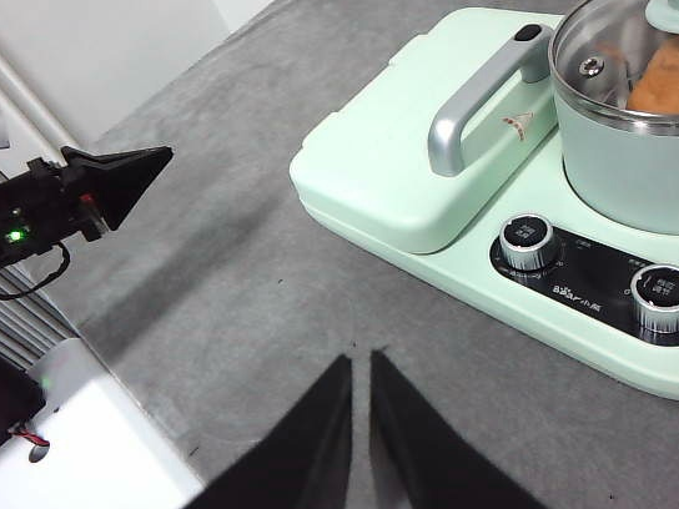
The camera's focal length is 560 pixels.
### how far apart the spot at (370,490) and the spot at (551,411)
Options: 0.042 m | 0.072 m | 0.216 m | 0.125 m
0.125 m

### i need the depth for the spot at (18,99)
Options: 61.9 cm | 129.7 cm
129.7 cm

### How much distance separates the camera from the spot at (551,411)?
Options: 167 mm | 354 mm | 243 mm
354 mm

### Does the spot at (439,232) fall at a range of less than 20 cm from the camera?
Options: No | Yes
No

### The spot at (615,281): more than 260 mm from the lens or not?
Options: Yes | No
Yes

